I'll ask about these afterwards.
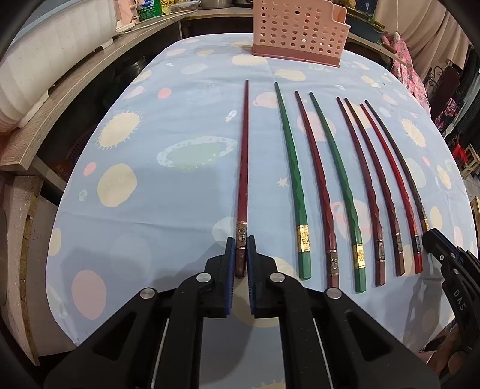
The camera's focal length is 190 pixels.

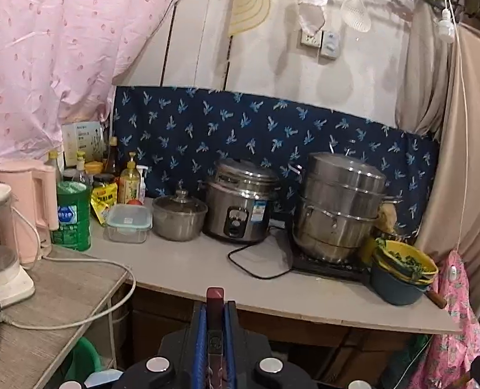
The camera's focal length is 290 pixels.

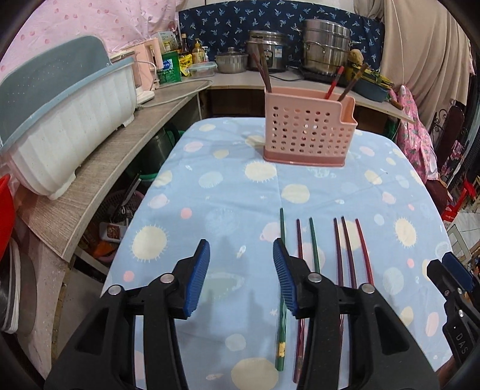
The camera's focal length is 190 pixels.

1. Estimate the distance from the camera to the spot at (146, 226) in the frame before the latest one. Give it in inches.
Its depth is about 32.7 in.
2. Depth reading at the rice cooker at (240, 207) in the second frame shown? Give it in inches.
Estimated at 36.6 in.
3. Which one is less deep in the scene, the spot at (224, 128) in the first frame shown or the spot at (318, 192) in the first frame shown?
That would be the spot at (318, 192) in the first frame shown.
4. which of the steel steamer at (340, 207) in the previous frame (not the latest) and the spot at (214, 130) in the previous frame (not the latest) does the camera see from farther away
That would be the spot at (214, 130) in the previous frame (not the latest).
